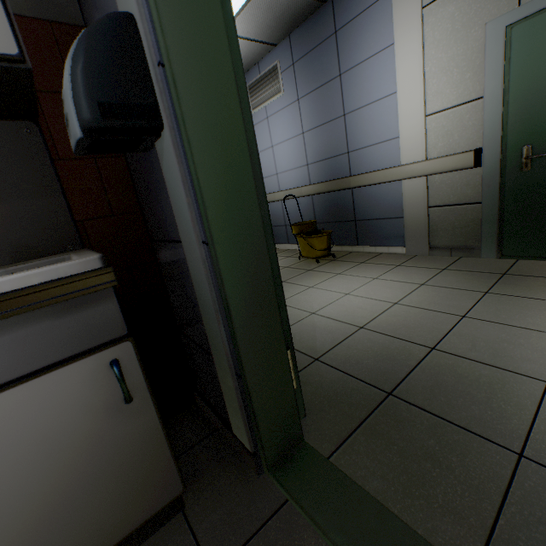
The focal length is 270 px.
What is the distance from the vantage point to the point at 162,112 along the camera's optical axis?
774 millimetres

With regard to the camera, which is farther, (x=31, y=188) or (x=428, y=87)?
(x=428, y=87)

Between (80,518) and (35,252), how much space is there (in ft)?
3.05

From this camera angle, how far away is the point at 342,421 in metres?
1.27

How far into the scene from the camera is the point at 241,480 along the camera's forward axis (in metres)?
1.09

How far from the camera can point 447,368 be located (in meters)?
1.48

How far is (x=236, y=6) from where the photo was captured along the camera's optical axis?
3.26 m

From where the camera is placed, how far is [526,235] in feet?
8.80

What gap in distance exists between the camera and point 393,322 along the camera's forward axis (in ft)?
6.68

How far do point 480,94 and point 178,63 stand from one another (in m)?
3.19

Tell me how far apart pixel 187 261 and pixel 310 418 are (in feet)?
3.13

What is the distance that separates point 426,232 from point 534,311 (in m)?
1.72

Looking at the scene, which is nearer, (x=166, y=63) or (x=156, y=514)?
(x=166, y=63)

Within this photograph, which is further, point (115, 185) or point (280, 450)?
point (115, 185)

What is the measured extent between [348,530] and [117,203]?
1.52 m

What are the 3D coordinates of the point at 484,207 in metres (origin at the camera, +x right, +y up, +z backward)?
(2.22, 0.69, -2.87)

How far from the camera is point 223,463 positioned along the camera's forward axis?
117cm

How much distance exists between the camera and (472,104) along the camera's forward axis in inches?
107

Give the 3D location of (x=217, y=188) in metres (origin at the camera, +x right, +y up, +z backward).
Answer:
(-0.17, 0.26, -0.82)

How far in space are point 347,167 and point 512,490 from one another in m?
3.83

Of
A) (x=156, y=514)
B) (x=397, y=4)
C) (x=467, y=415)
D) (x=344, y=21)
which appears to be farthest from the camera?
(x=344, y=21)

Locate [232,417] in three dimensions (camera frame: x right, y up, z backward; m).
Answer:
(-0.17, -0.60, -1.14)

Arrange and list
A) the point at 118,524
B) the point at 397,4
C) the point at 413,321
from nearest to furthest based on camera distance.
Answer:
1. the point at 118,524
2. the point at 413,321
3. the point at 397,4
